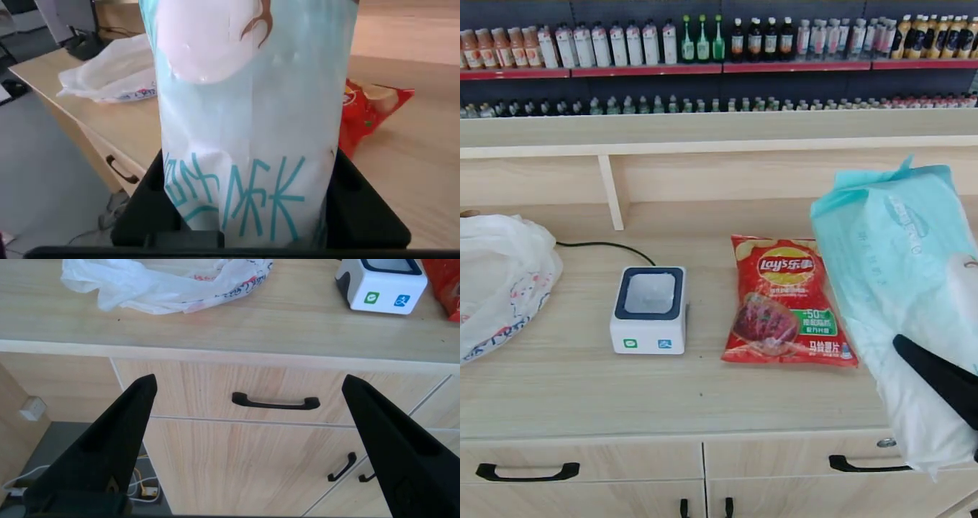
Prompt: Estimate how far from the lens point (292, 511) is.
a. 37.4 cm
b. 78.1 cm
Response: b. 78.1 cm

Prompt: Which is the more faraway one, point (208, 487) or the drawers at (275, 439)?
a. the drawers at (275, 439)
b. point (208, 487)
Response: b. point (208, 487)

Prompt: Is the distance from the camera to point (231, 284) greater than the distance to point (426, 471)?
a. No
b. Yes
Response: b. Yes

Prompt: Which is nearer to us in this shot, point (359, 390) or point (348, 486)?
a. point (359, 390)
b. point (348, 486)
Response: a. point (359, 390)

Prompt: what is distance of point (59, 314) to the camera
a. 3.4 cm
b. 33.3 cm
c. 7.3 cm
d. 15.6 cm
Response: b. 33.3 cm

